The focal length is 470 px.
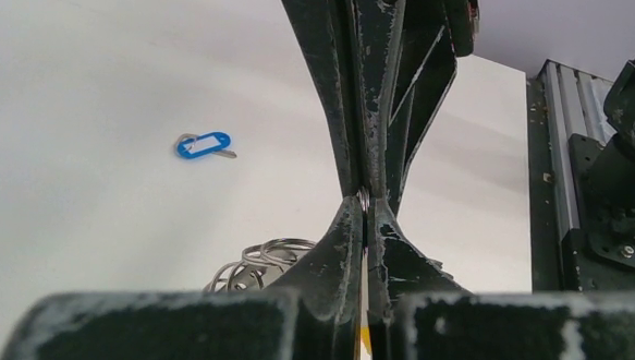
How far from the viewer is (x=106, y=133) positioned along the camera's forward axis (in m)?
0.426

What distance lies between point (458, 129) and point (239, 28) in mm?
303

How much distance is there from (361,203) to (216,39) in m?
0.487

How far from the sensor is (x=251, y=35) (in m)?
0.595

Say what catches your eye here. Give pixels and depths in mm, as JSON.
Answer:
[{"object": "single blue-tagged key", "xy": [204, 145], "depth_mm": 428}, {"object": "pale table", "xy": [38, 85], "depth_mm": 460}]

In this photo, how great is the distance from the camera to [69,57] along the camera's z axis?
50.1cm

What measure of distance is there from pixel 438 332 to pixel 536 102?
683mm

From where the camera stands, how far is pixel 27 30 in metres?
0.523

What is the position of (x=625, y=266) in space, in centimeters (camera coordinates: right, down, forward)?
(27.2, 7.7, 38.9)

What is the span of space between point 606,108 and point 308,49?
0.381 meters

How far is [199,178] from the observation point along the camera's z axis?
0.403 m

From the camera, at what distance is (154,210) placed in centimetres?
37.2

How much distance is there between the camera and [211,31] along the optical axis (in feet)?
1.927

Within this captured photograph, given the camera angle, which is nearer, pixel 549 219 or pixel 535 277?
pixel 535 277

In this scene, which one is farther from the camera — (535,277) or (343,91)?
(535,277)

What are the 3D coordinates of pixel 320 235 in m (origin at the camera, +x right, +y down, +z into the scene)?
(0.004, 0.043, 0.379)

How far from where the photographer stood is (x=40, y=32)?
0.525m

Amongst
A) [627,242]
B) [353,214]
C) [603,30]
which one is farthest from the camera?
[603,30]
